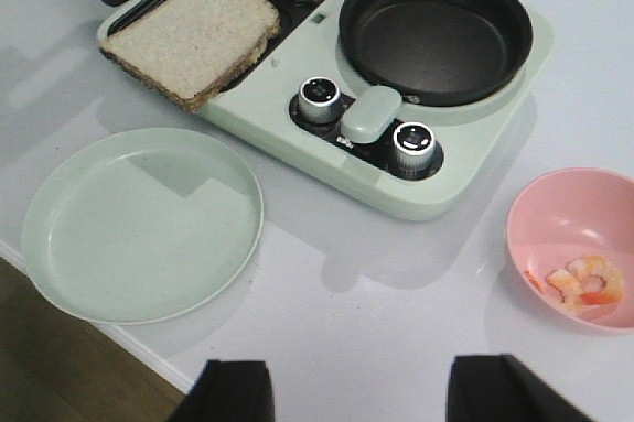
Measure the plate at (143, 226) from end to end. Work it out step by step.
Physical span ≈ 18.3 cm
Edges: (24, 255), (261, 196)
Span in pixels = sqrt((261 - 24)^2 + (255 - 196)^2) = 244 px
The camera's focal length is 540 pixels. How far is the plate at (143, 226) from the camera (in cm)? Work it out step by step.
Depth = focal length * physical span / span in pixels = 540 * 18.3 / 244 = 40.5 cm
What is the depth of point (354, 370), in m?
0.397
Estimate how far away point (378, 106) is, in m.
0.390
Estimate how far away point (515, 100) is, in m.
0.450
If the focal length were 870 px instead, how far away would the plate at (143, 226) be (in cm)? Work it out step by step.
Depth = focal length * physical span / span in pixels = 870 * 18.3 / 244 = 65.2 cm
